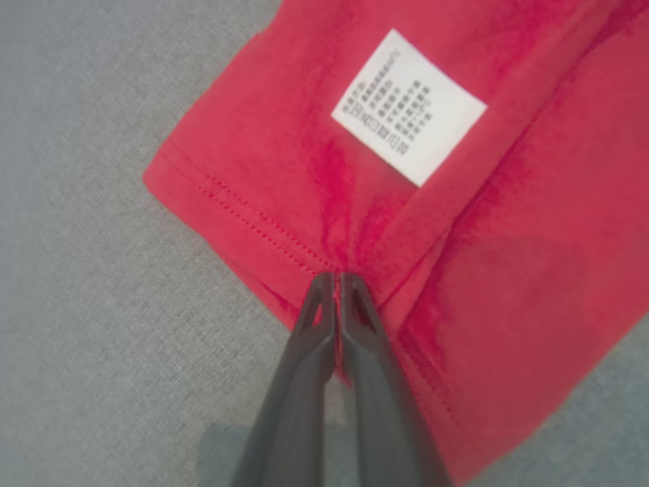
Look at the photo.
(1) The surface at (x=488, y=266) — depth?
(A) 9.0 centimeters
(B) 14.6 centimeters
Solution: (A)
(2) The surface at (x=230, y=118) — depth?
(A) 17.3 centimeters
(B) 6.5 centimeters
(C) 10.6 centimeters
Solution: (C)
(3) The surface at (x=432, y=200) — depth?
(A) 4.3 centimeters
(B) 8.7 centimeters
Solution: (B)
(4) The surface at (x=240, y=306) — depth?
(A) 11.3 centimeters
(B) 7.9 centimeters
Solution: (A)
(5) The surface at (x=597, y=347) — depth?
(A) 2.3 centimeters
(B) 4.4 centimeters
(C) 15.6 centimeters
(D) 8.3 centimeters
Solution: (D)
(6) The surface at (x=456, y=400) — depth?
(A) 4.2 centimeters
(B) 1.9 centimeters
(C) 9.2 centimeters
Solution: (C)
